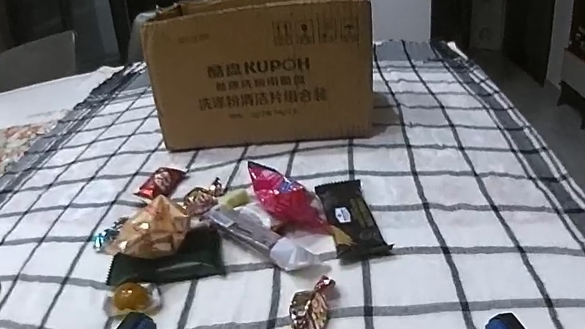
Given the round yellow sweet and the open cardboard box, return the one farther from the camera. Return JSON. -> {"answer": "open cardboard box"}
How much jaw opening does the pink bag at (286, 198) require? Measure in inches. Return JSON. -> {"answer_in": 1.4}
which is nearer, the black bar or the brown twist candy
Return JSON. -> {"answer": "brown twist candy"}
How much length does the pink bag at (286, 198) have? Measure in inches. Return JSON. -> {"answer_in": 3.4}
Looking at this photo, what's the depth of the orange foil bag at (153, 232)? Measure in inches. Return JSON. -> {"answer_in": 10.4}
